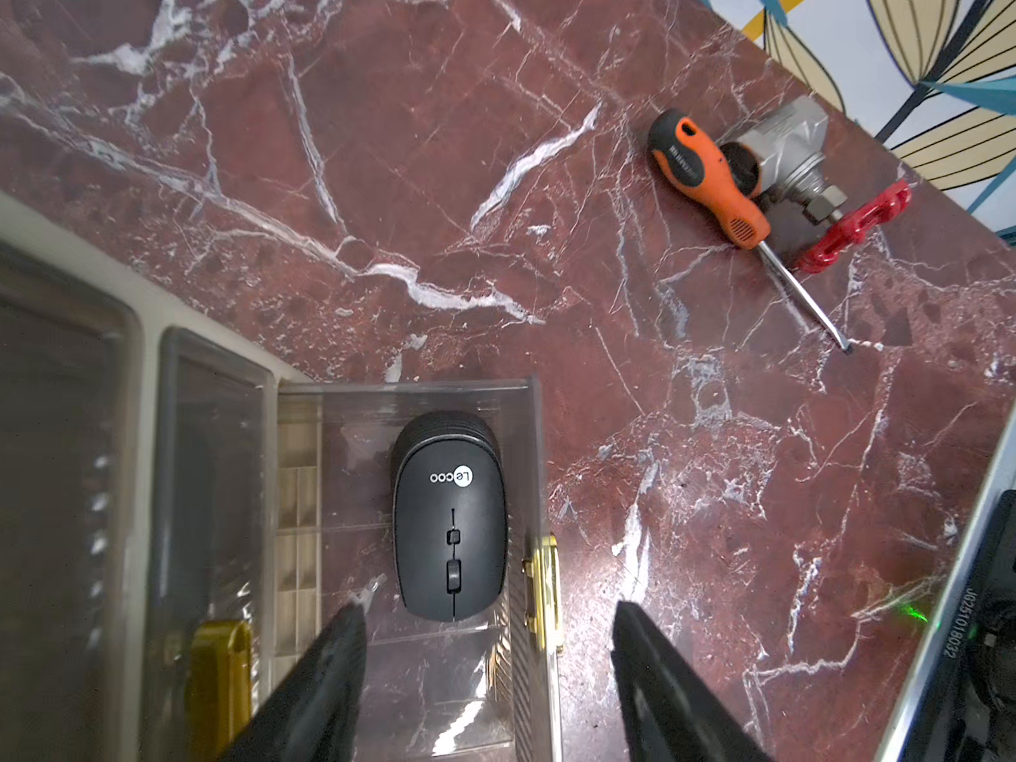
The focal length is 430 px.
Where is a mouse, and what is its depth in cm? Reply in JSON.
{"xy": [448, 490], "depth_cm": 20.7}
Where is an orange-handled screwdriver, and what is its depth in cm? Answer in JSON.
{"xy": [689, 160], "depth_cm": 27.5}
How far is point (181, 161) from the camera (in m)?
0.26
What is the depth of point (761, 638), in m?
0.26
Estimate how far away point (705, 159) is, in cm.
27.2
